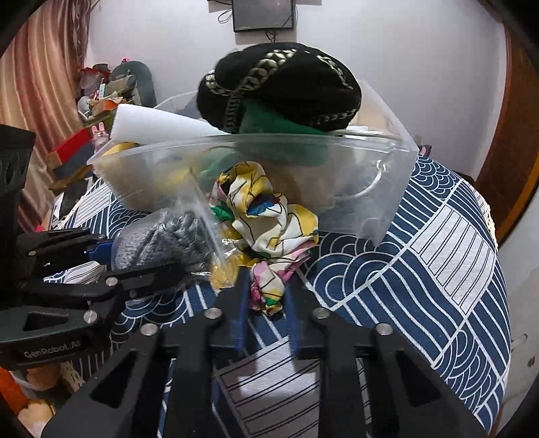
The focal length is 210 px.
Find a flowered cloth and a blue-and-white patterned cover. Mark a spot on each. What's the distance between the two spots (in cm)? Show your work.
Flowered cloth: pixel (278, 231), depth: about 10.6 cm
Blue-and-white patterned cover: pixel (433, 280), depth: about 10.2 cm
Difference in the image plane: about 11.2 cm
Depth difference = 10.6 - 10.2 = 0.4 cm
Total distance = sqrt(difference in the image plane^2 + depth difference^2) = sqrt(11.2^2 + 0.4^2) = 11.2 cm
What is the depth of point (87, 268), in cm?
14.8
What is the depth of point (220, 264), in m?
0.12
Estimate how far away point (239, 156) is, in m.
0.11
